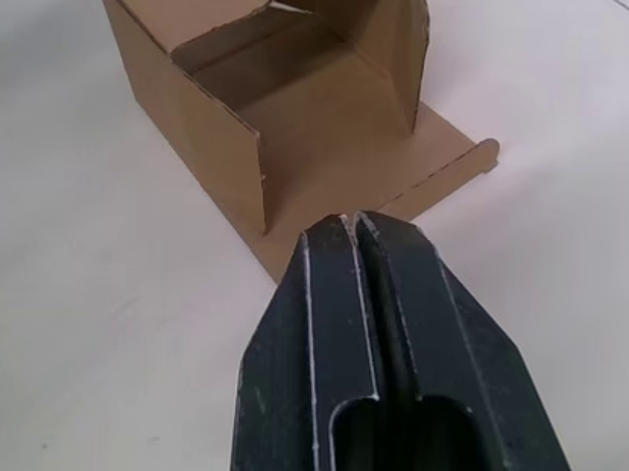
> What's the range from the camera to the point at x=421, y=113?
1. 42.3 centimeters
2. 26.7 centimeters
2
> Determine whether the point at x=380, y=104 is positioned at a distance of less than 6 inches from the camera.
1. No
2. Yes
1
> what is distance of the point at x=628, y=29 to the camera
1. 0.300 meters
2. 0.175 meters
1
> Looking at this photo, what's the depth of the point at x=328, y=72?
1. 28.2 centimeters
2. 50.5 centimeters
1
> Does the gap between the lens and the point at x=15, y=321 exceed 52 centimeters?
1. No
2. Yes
1
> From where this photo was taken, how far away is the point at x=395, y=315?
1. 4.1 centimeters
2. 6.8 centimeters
2
